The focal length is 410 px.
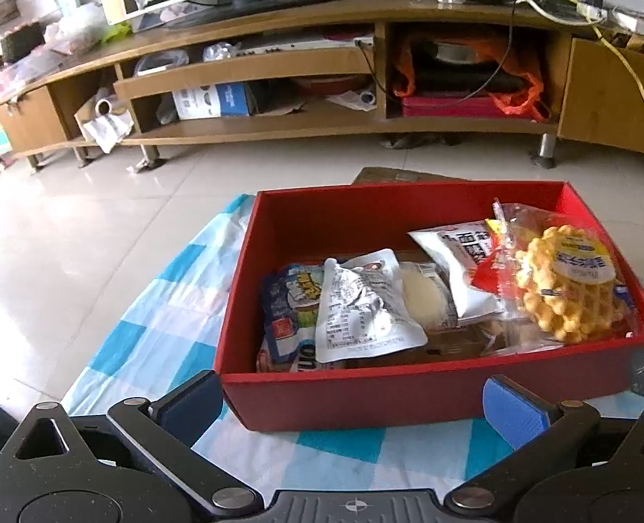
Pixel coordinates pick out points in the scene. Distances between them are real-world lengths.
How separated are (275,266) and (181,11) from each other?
1185mm

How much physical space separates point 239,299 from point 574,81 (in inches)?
31.61

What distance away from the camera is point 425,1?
73.9 centimetres

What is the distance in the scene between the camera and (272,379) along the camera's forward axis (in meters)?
0.21

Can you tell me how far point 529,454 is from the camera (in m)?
0.07

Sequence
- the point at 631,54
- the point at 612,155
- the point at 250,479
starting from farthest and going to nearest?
the point at 612,155
the point at 631,54
the point at 250,479

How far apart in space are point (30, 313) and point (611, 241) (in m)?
1.11

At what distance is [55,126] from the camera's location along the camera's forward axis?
115.4 cm

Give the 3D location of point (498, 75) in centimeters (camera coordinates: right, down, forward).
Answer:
(38.5, -42.5, 78.1)

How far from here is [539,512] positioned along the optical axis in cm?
4.8

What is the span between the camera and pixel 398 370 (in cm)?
20.1

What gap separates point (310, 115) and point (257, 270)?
29.68 inches

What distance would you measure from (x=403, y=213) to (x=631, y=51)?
70.8 centimetres

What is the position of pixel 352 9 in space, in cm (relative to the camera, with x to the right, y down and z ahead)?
(5.3, -53.8, 74.6)

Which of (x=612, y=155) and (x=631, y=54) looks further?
(x=612, y=155)

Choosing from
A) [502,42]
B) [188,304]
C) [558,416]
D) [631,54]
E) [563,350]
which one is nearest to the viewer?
[558,416]

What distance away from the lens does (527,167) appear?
2.947 ft

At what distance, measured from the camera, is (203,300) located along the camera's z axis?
350mm

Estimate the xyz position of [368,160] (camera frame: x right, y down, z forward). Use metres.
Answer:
(0.113, -0.253, 0.993)

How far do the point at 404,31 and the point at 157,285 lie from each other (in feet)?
2.46

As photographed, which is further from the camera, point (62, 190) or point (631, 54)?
point (62, 190)

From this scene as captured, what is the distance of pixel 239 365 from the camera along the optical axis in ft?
0.78

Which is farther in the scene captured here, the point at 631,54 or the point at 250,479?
the point at 631,54
